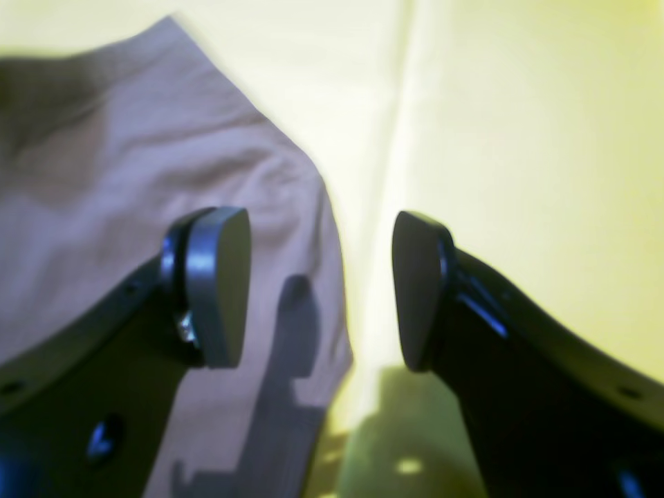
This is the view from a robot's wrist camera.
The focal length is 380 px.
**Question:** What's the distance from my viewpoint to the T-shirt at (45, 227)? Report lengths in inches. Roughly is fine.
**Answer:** The camera is 8 in from the T-shirt at (45, 227).

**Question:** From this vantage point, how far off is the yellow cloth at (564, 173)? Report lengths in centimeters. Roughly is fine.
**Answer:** I'd say 23 cm.

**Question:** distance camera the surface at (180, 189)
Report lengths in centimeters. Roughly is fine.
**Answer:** The camera is 21 cm from the surface at (180, 189).

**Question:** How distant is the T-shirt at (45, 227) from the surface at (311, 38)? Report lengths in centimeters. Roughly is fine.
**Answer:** I'd say 20 cm.

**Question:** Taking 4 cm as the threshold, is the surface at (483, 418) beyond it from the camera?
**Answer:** Yes.

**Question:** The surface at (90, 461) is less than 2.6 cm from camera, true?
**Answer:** No.

